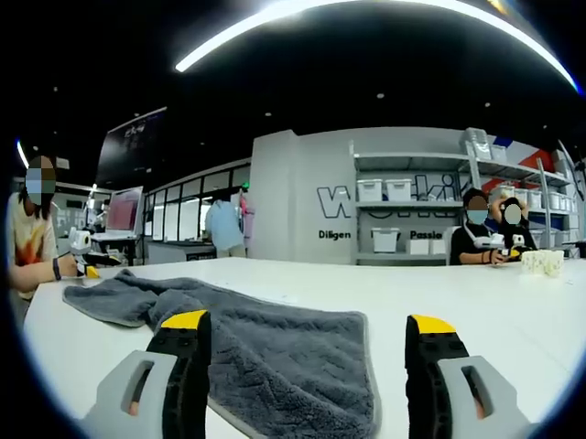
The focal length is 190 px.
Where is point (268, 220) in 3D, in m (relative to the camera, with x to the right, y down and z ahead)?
(-0.524, -0.125, 2.833)

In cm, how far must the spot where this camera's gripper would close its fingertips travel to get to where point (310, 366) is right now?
10.8

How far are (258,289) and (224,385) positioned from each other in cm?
38.1

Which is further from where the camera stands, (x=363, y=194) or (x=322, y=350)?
(x=363, y=194)

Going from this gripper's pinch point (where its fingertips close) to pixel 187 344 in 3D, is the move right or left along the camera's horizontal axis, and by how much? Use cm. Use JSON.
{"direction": "left", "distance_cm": 6.5}

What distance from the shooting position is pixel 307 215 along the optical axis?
2842 mm

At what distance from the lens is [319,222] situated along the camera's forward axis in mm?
2784

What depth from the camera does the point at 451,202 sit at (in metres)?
1.633

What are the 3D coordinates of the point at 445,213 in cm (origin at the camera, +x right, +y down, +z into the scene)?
(191.2, -21.6, 213.7)

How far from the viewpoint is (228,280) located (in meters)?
0.588

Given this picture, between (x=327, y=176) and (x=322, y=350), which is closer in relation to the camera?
(x=322, y=350)

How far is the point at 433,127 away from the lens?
2.219 meters

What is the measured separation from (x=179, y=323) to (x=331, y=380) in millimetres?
154

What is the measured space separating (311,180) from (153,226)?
5.303 meters

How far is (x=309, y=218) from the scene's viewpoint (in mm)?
2829

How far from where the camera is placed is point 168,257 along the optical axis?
6.846 feet

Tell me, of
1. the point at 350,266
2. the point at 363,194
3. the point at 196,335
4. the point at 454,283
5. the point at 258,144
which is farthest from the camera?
the point at 258,144

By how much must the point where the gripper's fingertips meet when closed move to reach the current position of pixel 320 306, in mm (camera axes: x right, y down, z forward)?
(23, 106, 255)

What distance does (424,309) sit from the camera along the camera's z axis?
0.316 m

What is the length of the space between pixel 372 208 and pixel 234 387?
8.166ft

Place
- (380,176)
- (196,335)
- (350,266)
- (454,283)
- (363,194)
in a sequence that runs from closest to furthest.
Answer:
(196,335), (454,283), (350,266), (363,194), (380,176)

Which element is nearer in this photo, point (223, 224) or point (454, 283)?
point (454, 283)

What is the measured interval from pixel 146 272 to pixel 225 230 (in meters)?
1.812

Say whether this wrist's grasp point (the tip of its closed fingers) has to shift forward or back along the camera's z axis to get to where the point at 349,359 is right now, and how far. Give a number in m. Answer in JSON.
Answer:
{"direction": "forward", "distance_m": 0.058}

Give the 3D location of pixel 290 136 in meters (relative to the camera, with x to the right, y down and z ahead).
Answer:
(-0.215, -1.455, 2.807)

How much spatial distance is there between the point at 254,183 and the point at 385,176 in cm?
196.6

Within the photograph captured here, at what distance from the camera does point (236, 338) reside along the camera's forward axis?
0.626 ft
